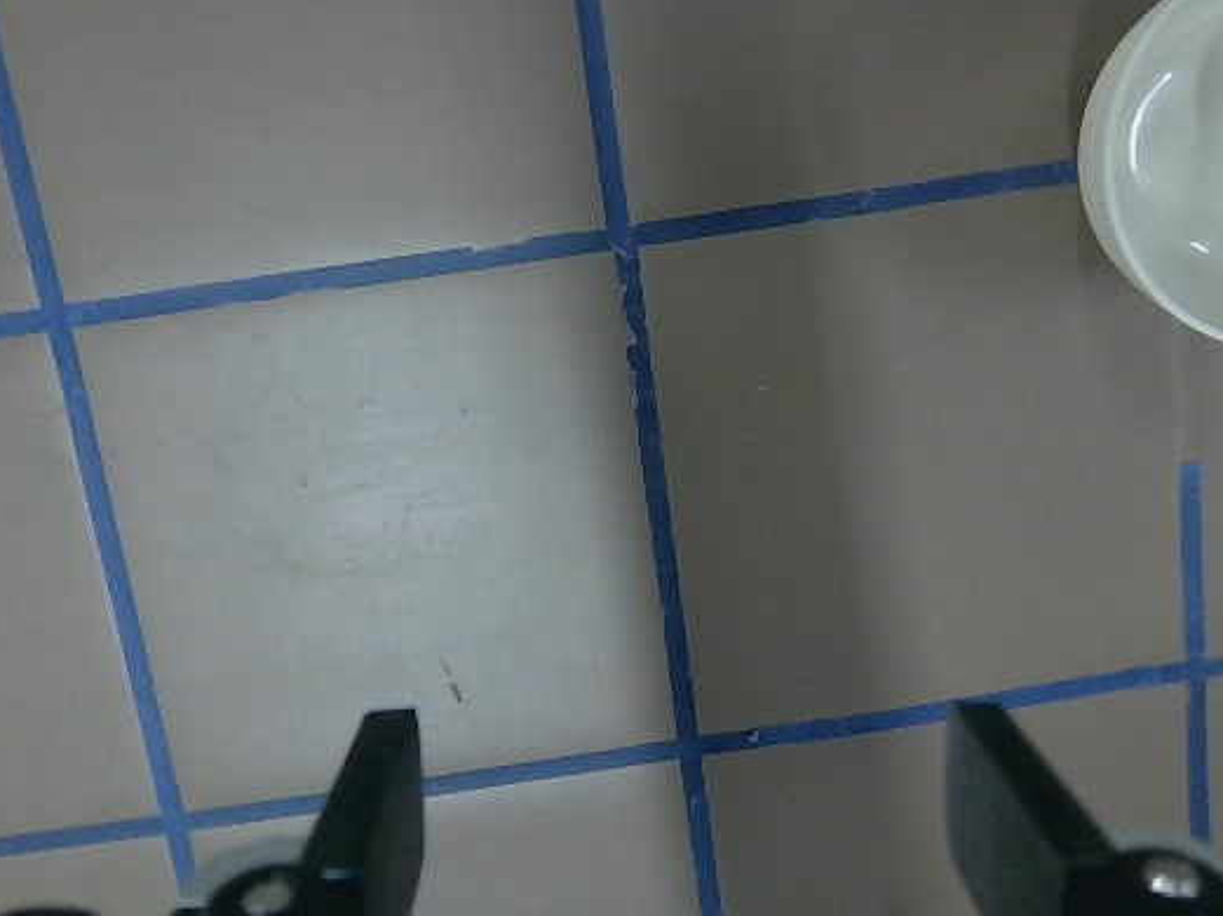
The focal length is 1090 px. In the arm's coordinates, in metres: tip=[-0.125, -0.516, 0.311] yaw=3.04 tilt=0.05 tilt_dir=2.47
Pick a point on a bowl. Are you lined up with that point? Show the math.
Bowl: pixel (1212, 116)
Spot straight below the gripper: (598, 387)
Error right in the picture ~ 0.261 m
Error up in the picture ~ 0.109 m
Picture right, in the arm's axes = (cos(yaw), sin(yaw)) = (cos(3.04), sin(3.04)) = (-0.995, 0.101)
Picture up, in the arm's axes = (-sin(yaw), cos(yaw)) = (-0.101, -0.995)
Move = error right * picture right + error up * picture up = 0.261 * (-0.995, 0.101) + 0.109 * (-0.101, -0.995) = (-0.271, -0.082) m
New position = tip + move = (-0.125, -0.516) + (-0.271, -0.082) = (-0.396, -0.598) m
Distance to move = sqrt((-0.271)**2 + (-0.082)**2) = 0.283 m
Lined up (within 0.02 m)? 0.283 >= 0.02, so no
